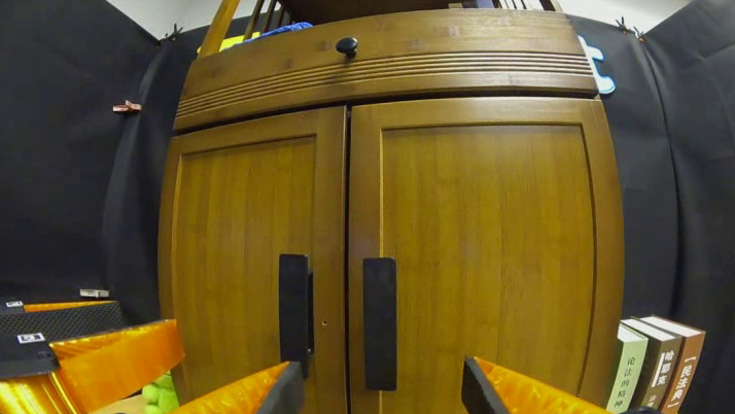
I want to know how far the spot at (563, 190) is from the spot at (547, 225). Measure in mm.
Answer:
43 millimetres.
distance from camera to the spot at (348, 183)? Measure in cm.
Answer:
35.1 centimetres.
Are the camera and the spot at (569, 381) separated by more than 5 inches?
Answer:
Yes.
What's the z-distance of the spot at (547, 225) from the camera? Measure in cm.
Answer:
27.8 centimetres.
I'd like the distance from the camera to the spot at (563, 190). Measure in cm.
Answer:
27.7 centimetres.
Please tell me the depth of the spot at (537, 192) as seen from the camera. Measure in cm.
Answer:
28.5 centimetres.
